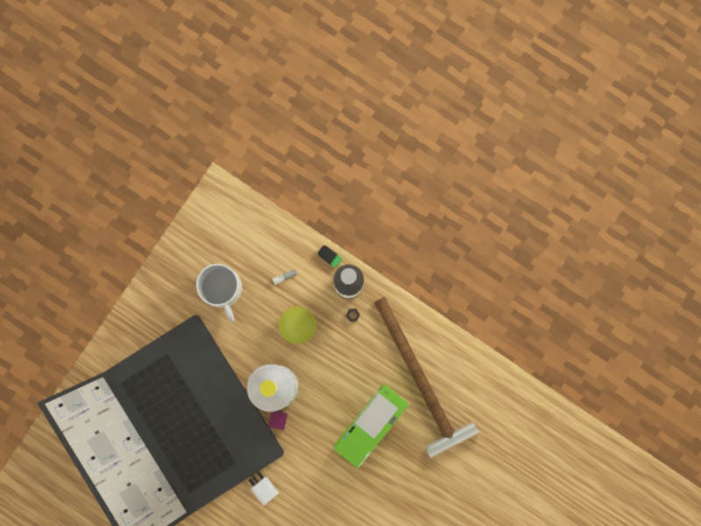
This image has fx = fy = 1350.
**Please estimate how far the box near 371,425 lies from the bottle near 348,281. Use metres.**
I'd say 0.27 meters.

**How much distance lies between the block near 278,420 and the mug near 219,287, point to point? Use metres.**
Around 0.30 meters.

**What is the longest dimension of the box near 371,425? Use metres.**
Roughly 0.15 meters at its longest.

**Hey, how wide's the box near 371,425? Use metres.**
About 0.06 meters, judging by the image.

